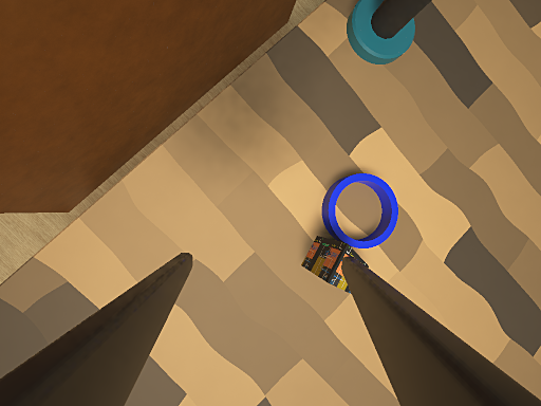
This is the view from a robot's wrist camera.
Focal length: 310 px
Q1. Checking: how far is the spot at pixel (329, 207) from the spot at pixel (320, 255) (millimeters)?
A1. 61

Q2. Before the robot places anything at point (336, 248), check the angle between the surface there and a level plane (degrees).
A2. 90

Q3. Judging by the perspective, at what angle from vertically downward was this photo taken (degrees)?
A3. 10

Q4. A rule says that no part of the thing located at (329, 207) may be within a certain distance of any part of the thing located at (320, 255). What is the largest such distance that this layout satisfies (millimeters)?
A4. 8

